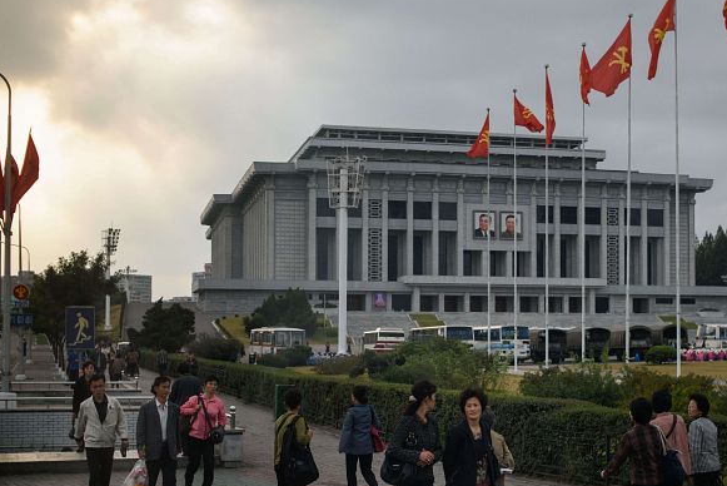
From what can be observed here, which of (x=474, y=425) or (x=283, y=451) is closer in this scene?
(x=474, y=425)

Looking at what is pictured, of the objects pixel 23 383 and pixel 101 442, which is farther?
pixel 23 383

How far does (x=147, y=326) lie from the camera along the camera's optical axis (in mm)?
68334

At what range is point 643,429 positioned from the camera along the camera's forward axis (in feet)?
34.1

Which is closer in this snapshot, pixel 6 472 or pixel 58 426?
pixel 6 472

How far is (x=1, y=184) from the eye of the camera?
29044 millimetres

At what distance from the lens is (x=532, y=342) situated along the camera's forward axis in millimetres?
67018

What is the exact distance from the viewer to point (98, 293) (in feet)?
197

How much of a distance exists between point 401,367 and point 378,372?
765 cm

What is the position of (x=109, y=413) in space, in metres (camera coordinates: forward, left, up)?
(13.59, 3.30, -2.22)

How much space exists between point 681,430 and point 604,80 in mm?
25558

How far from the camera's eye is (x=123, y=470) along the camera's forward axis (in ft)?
59.9

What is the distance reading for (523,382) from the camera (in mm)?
23727

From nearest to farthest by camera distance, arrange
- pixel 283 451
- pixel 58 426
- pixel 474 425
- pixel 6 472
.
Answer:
pixel 474 425
pixel 283 451
pixel 6 472
pixel 58 426

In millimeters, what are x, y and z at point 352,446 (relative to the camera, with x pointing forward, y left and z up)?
(14960, 162, -2917)

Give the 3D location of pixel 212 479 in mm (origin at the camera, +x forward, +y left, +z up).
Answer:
(15115, 2194, -3418)

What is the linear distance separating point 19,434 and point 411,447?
15330 millimetres

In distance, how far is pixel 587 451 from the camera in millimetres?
16763

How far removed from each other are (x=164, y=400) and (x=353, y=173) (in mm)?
49471

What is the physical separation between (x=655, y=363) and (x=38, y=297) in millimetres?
33995

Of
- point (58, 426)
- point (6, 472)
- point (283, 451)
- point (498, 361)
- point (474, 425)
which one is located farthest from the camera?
point (498, 361)

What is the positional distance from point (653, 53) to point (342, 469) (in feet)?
63.3

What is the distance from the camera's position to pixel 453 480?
9324mm
